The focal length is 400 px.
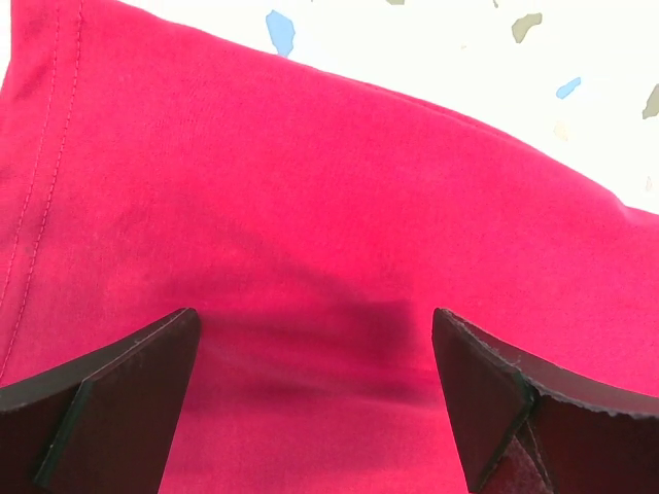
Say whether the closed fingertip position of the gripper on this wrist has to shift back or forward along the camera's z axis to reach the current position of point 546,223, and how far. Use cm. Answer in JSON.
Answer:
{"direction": "forward", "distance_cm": 2.2}

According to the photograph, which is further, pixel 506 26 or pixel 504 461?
pixel 506 26

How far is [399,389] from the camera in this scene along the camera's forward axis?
163 mm

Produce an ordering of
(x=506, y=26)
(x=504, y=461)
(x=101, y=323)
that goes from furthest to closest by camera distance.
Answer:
(x=506, y=26), (x=101, y=323), (x=504, y=461)

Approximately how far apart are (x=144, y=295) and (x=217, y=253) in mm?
31

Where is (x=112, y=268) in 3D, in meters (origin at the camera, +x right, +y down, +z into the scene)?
(-0.082, 0.007, 0.146)

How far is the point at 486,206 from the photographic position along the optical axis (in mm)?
167

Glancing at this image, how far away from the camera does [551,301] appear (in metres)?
0.172

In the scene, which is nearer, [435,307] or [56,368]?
[56,368]

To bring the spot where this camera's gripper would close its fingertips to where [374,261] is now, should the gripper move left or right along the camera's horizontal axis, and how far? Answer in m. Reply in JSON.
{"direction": "right", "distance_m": 0.023}

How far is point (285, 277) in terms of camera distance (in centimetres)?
15.3

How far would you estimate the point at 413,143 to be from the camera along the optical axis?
0.531 ft

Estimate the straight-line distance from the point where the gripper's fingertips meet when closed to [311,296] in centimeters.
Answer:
1.0

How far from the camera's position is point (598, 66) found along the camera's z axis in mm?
181

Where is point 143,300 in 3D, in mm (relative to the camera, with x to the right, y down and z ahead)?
(-71, 18, 148)

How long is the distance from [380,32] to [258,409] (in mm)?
161

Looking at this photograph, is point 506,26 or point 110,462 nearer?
point 110,462

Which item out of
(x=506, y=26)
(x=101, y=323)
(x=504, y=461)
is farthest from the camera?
(x=506, y=26)

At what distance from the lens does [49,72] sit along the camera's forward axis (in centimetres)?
14.4

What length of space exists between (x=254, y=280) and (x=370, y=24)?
11.5cm

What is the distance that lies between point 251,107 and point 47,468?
4.97 inches

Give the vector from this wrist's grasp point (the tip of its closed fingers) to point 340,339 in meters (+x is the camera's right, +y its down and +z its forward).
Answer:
(0.010, 0.011, 0.011)

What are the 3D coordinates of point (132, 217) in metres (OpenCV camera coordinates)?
(-0.075, -0.012, 0.146)

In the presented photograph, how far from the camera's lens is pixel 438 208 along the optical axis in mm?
164

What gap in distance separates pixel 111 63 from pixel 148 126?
0.027 meters

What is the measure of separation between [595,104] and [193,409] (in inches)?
8.53

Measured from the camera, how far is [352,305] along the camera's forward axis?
159 mm
